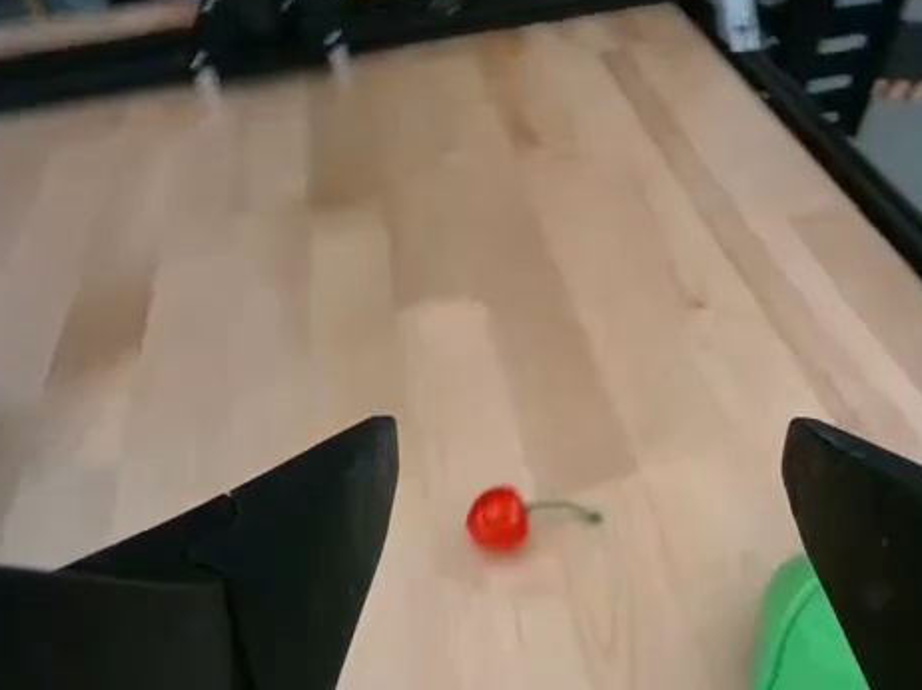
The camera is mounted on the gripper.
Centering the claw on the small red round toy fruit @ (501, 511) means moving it 2 cm left and 10 cm down.
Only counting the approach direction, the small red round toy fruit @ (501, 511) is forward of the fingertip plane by 12 cm.
